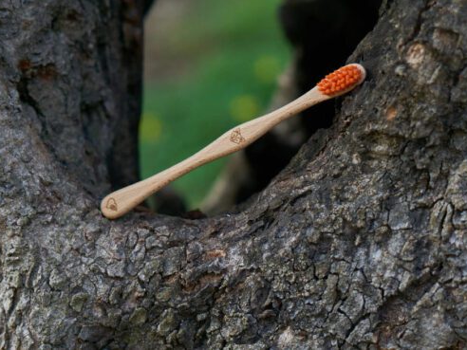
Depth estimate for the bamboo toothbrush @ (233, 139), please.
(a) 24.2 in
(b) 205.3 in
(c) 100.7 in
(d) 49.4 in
a
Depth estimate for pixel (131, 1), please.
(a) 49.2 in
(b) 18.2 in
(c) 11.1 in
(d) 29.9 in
d
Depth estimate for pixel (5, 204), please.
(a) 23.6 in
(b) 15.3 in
a
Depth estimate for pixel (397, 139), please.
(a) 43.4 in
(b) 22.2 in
b
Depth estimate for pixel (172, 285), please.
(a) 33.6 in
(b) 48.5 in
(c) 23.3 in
c
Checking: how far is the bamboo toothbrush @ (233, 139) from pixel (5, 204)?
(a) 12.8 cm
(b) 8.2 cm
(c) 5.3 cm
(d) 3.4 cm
a
